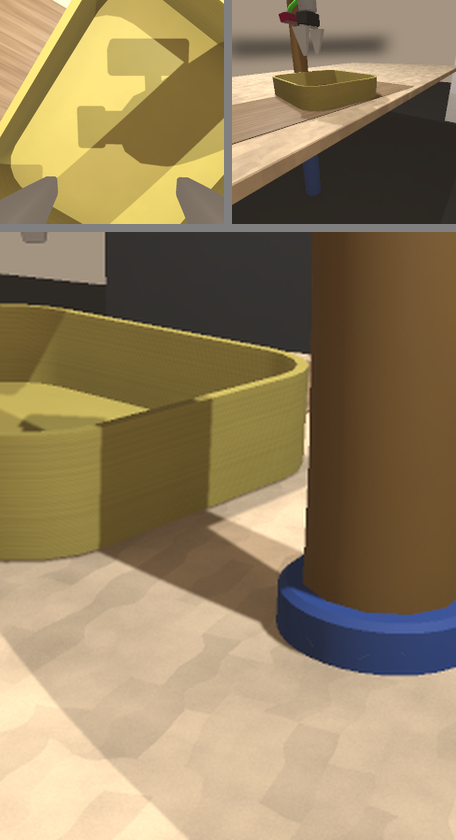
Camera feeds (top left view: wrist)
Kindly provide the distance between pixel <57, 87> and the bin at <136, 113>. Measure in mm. Around 103 mm.
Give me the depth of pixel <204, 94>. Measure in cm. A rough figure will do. Around 22 cm.
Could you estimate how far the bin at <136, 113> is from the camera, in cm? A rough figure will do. Around 22 cm.
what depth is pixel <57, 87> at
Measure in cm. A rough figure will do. Around 22 cm.
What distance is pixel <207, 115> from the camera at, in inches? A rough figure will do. Around 9 in.
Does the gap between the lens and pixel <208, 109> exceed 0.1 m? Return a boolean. True
